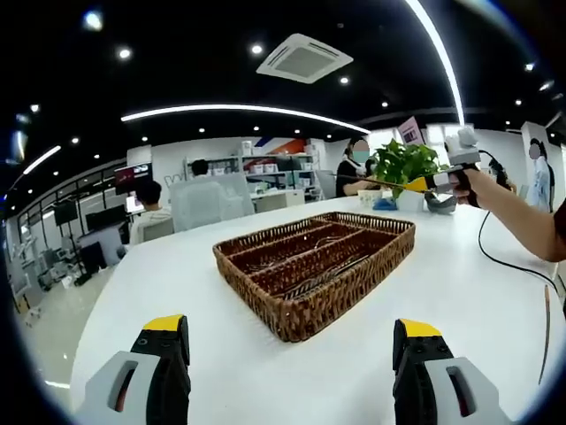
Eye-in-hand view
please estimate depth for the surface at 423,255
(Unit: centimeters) Estimated at 30.1 centimeters.
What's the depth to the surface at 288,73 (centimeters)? Its depth is about 189.9 centimeters.
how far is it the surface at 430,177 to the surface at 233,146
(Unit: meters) Roughly 5.652 meters in a straight line.
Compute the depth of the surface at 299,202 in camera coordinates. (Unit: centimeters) It's about 330.9 centimeters away.
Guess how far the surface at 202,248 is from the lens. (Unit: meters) The camera is 0.490 meters from the surface at 202,248.
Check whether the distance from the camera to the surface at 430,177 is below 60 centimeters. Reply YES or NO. YES.
